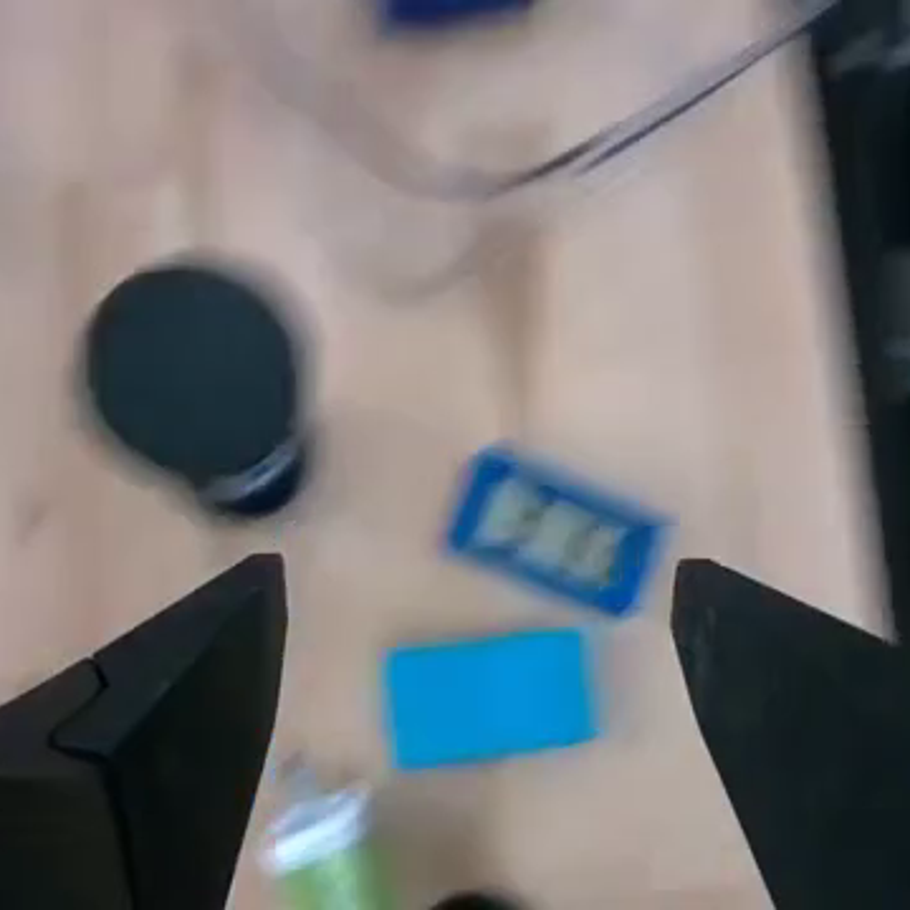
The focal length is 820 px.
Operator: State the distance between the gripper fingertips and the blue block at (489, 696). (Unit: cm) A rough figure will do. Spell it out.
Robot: fourteen centimetres
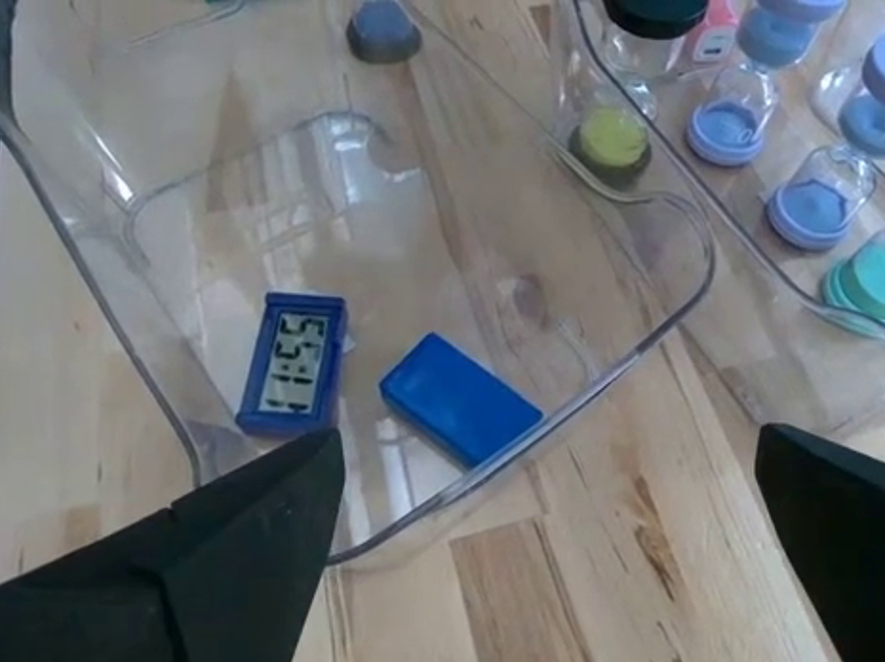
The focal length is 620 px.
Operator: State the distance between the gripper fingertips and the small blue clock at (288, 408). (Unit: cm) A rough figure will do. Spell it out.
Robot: seventeen centimetres
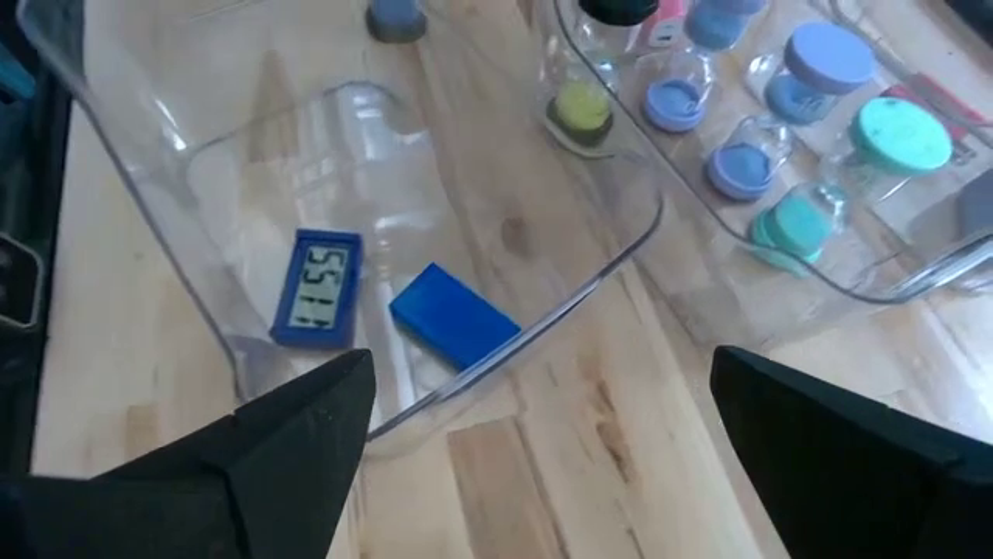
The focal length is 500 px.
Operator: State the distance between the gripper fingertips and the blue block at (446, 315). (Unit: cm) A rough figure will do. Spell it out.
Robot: fifteen centimetres
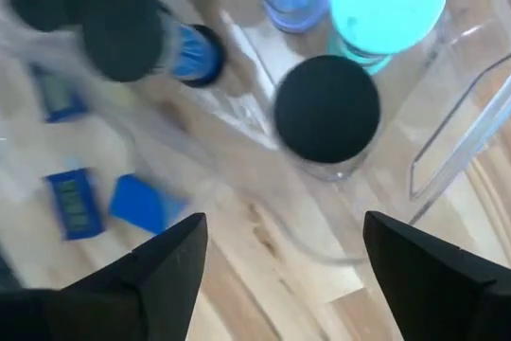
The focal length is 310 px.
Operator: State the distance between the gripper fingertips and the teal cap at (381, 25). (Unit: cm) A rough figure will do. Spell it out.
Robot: nine centimetres
